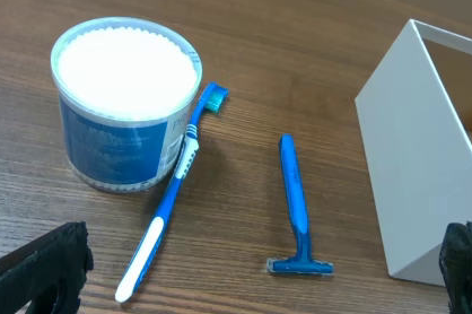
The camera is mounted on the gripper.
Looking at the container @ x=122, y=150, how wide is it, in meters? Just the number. 0.065
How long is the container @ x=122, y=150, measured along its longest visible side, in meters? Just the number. 0.107
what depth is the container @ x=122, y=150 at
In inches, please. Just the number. 7.9
